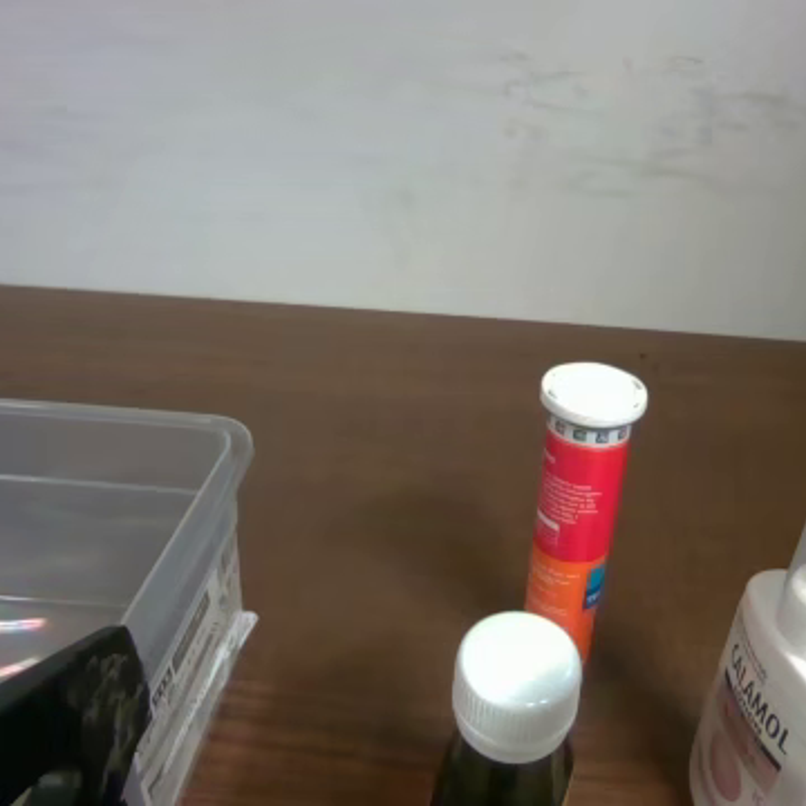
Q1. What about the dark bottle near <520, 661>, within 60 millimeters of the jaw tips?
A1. No.

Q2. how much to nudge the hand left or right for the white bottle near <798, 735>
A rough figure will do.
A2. Right: 80 millimeters.

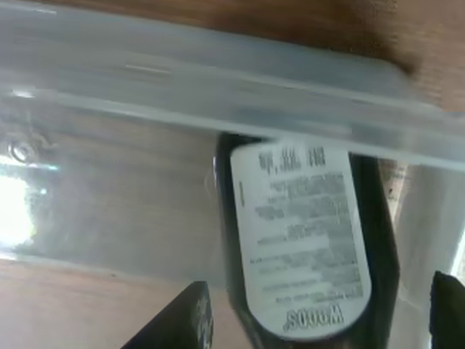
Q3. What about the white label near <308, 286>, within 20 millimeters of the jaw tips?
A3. No.

